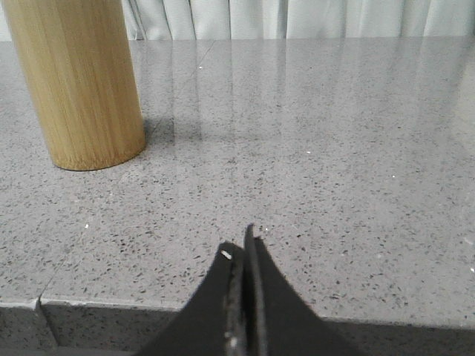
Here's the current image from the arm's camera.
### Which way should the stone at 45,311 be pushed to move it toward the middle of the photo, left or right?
Right

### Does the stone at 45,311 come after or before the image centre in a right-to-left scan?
After

